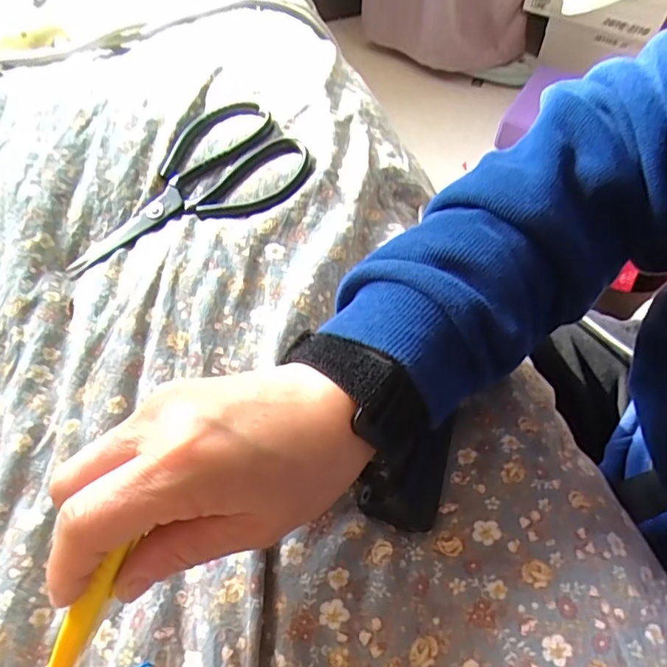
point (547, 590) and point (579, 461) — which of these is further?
point (579, 461)

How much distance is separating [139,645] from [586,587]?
0.679 feet

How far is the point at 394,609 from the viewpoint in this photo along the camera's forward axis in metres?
0.225

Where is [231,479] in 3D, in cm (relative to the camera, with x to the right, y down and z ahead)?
(-3.4, 4.9, 17.0)

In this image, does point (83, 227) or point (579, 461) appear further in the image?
point (83, 227)

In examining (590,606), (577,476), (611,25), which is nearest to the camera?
(590,606)

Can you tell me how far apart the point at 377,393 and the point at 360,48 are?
150.6 centimetres

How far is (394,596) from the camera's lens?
0.747 ft

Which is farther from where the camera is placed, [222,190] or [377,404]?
[222,190]

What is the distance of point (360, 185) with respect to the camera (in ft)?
1.239

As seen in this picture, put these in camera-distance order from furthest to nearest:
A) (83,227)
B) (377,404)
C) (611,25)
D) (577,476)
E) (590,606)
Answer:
(611,25)
(83,227)
(577,476)
(590,606)
(377,404)

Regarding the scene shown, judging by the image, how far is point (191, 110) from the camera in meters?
0.402

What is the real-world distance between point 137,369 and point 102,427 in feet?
0.130

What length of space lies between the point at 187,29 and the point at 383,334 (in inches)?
14.96

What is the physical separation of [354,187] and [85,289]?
19.3cm

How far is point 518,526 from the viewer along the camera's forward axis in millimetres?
246

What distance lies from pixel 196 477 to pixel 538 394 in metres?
0.228

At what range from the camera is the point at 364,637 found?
0.220 metres

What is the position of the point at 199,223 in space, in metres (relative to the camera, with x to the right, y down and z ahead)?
(-0.091, -0.074, 0.358)

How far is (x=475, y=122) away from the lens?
144.2 cm

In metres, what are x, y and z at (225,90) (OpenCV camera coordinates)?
(-0.083, -0.184, 0.412)

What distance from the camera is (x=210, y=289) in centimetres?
32.2

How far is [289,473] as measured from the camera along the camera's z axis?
181mm
